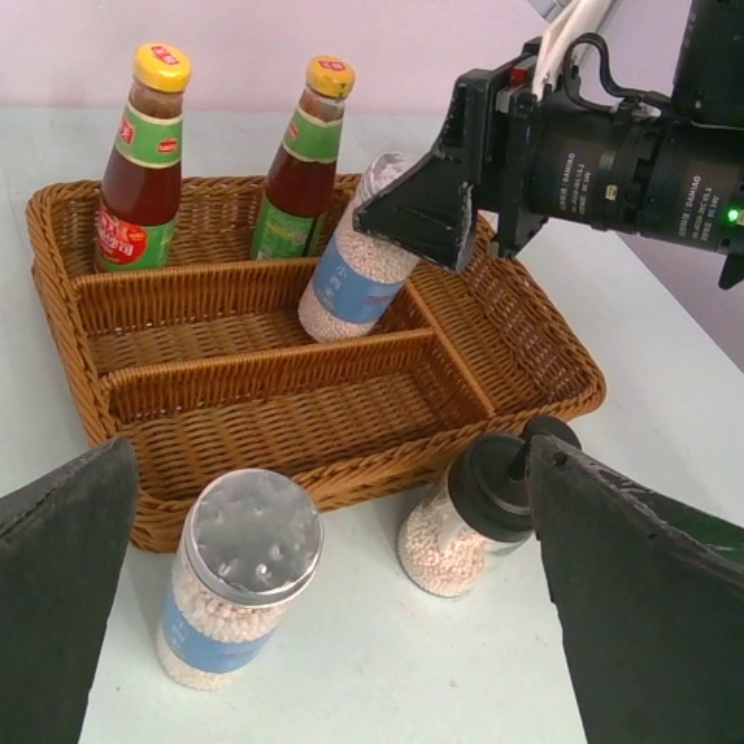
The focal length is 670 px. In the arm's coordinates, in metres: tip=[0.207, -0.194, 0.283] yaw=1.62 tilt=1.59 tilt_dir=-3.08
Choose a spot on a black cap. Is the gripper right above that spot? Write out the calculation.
Black cap: at (487, 471)
Going straight down, the gripper lands at: (178, 736)
Error right in the picture ≈ 0.143 m
Error up in the picture ≈ 0.124 m
Picture right, in the arm's axes = (cos(yaw), sin(yaw)) = (cos(1.62), sin(1.62)) = (-0.049, 0.999)
Picture up, in the arm's axes = (-sin(yaw), cos(yaw)) = (-0.999, -0.049)
Move = error right × picture right + error up × picture up = 0.143 × (-0.049, 0.999) + 0.124 × (-0.999, -0.049) = (-0.131, 0.137) m
New position = tip + move = (0.207, -0.194) + (-0.131, 0.137) = (0.076, -0.057) m
Distance to move = √((-0.131)² + 0.137²) = 0.190 m
Lined up (within 0.02 m)? 0.190 ≥ 0.02, so no
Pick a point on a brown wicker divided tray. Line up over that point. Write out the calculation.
Brown wicker divided tray: at (200, 372)
Going straight down, the gripper lands at: (178, 736)
Error right in the picture ≈ -0.023 m (measured in the arm's xy plane; from this camera angle, the point appears right of the landing spot)
Error up in the picture ≈ 0.199 m
Picture right, in the arm's axes = (cos(yaw), sin(yaw)) = (cos(1.62), sin(1.62)) = (-0.049, 0.999)
Picture up, in the arm's axes = (-sin(yaw), cos(yaw)) = (-0.999, -0.049)
Move = error right × picture right + error up × picture up = -0.023 × (-0.049, 0.999) + 0.199 × (-0.999, -0.049) = (-0.198, -0.033) m
New position = tip + move = (0.207, -0.194) + (-0.198, -0.033) = (0.009, -0.227) m
Distance to move = √((-0.198)² + (-0.033)²) = 0.201 m
Lined up before the move (within 0.02 m)? 0.201 ≥ 0.02, so no
